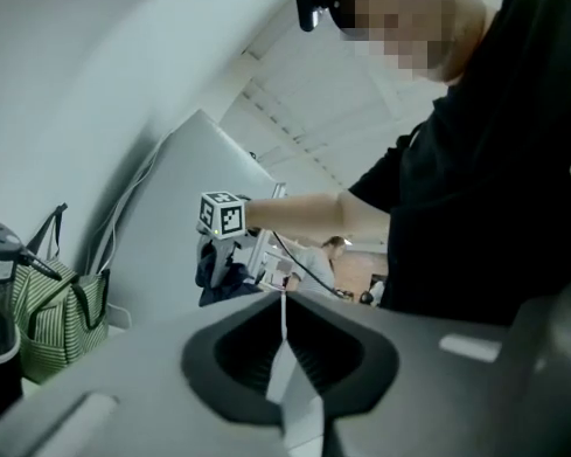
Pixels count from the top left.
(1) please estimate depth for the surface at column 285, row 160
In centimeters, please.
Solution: about 272.1 cm
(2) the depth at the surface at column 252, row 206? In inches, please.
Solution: about 15.0 in
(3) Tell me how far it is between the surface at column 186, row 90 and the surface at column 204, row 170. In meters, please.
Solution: about 0.477 m
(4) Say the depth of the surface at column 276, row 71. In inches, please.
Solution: about 54.3 in
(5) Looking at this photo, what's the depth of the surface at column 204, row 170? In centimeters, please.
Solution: about 53.7 cm
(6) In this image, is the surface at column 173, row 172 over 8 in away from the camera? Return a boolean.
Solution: true
